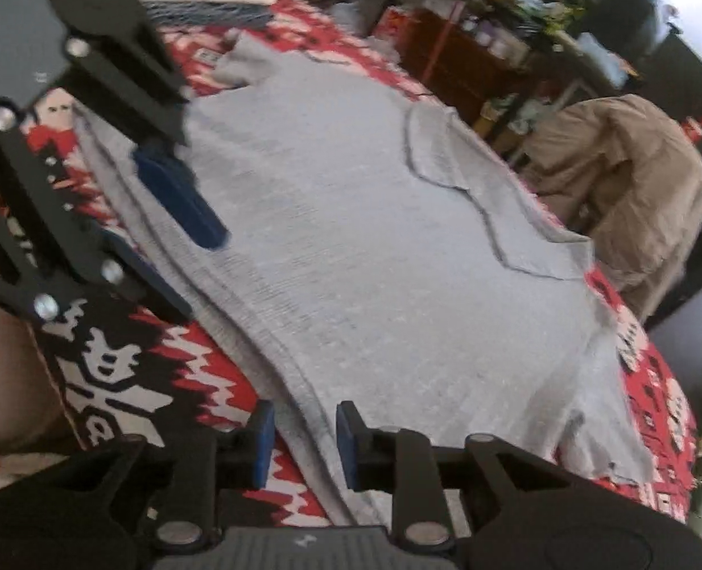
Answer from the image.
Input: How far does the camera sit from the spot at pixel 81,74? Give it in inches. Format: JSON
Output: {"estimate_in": 4.3}
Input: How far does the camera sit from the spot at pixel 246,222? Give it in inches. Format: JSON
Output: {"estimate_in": 9.3}
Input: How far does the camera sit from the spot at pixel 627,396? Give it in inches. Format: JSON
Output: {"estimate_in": 13.6}
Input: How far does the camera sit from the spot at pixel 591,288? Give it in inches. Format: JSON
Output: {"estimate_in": 16.8}
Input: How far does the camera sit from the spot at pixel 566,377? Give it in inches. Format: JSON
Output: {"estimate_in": 11.7}
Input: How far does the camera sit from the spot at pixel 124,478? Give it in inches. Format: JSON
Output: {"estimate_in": 2.5}
